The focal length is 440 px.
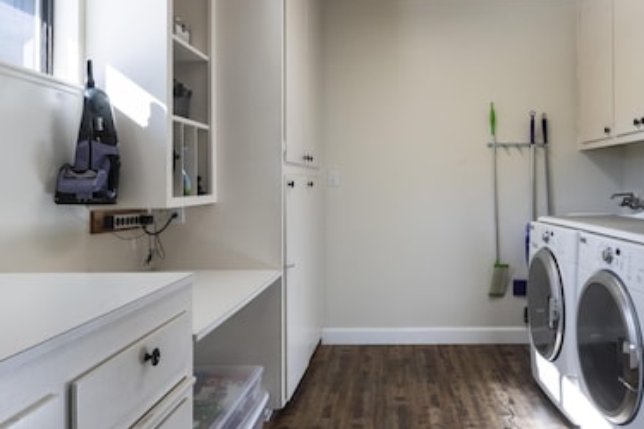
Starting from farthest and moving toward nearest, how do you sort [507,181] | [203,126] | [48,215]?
[507,181]
[203,126]
[48,215]

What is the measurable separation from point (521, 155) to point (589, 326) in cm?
149

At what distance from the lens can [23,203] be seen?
1.48m

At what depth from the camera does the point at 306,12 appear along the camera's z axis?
257 centimetres

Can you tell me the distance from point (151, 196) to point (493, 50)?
239cm

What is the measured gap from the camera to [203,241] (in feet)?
7.24

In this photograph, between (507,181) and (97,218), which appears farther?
(507,181)

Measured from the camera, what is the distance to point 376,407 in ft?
7.40

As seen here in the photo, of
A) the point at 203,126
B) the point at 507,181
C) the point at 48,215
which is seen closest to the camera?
the point at 48,215

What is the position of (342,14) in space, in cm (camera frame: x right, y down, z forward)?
(16, -140, 300)

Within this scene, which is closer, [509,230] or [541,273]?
[541,273]

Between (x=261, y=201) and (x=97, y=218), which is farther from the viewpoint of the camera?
(x=261, y=201)

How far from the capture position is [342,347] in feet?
10.1

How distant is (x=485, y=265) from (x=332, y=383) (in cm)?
128

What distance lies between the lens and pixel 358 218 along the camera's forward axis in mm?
3092

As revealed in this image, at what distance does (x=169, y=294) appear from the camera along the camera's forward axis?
1097mm

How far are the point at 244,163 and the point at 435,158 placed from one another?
142cm

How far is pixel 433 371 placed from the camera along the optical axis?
8.56 ft

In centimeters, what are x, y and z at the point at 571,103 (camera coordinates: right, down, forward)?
(174, -77, 279)

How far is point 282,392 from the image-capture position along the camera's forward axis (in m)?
2.21

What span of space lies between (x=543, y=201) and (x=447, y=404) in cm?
151

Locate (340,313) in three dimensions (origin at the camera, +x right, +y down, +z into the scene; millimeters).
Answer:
(161, 675, 3131)

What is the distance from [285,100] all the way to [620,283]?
164 centimetres
